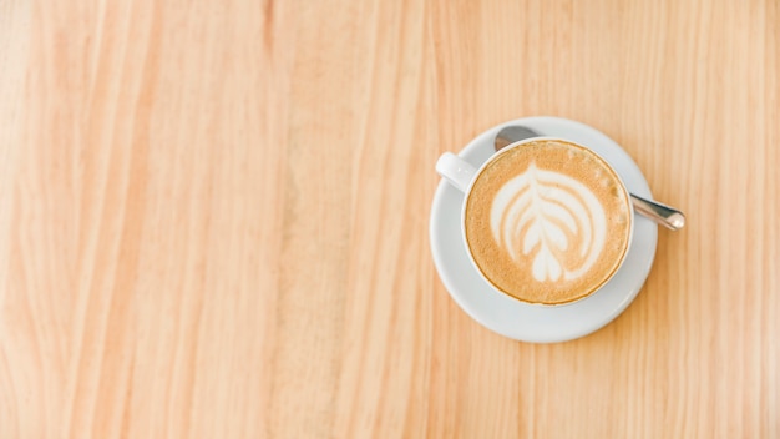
> To pick up the coffee cup at pixel (543, 220), how wide is it across (millimeters)? Digits only.
101
> To pick up the white saucer at pixel (522, 312), how wide is it across (millimeters)? Digits only.
142
> To pick up the white coffee cup at pixel (466, 187), how wide is it across (millimeters)? Digits only.
100
